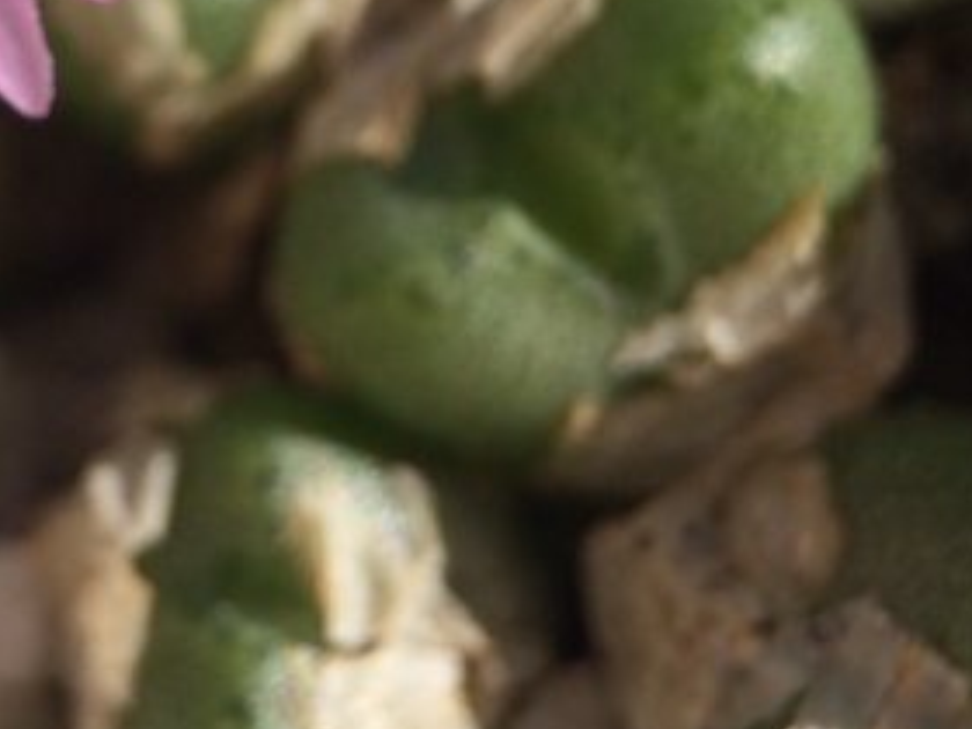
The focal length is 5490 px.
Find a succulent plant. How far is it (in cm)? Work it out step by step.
Location: (591, 199)
Opposite edges: (279, 241), (876, 164)
Apparent size = √((876 - 279)² + (241 - 164)²) = 602 px
Physical size ≈ 1.1 cm
Depth = focal length · physical size / apparent size = 5490 · 1.1 / 602 = 10.0 cm
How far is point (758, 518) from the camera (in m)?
0.100
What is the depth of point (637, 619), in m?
0.102
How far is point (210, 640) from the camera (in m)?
0.100
